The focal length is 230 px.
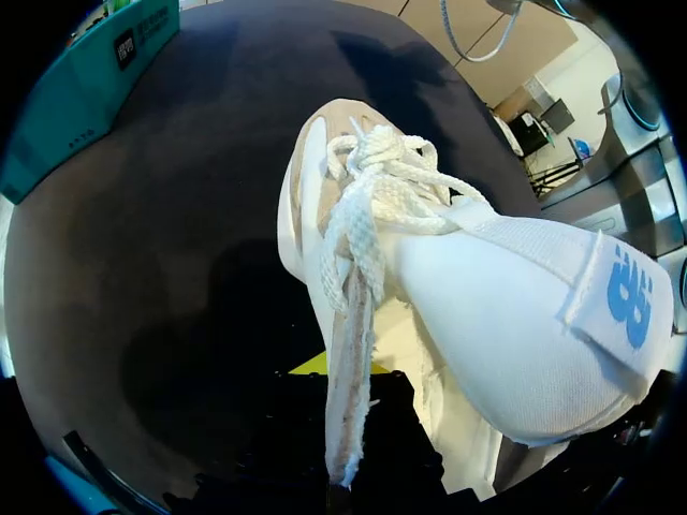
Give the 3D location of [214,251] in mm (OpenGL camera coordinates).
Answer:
(-86, 8, -137)

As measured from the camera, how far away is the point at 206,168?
5.74 inches

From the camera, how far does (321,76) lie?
0.204m

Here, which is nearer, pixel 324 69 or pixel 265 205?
pixel 265 205

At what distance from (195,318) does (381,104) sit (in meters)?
0.280

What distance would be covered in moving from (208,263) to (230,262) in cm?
1.6

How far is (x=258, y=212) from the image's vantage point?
0.152 metres

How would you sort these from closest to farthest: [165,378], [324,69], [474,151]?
[165,378] < [324,69] < [474,151]

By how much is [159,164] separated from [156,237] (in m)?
0.069

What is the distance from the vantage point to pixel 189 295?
12.6cm

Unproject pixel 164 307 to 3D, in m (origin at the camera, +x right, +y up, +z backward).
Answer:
(-0.120, -0.030, -0.118)

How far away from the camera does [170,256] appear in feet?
0.415

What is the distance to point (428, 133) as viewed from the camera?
228 mm

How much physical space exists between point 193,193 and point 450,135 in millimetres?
300

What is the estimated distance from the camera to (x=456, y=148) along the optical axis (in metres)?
0.239

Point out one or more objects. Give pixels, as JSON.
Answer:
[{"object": "white tongue", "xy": [505, 323]}, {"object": "shoe", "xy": [354, 355]}, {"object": "teal shoebox", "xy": [87, 87]}]

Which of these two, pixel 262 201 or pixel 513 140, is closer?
pixel 262 201

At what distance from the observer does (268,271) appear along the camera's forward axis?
0.146 metres
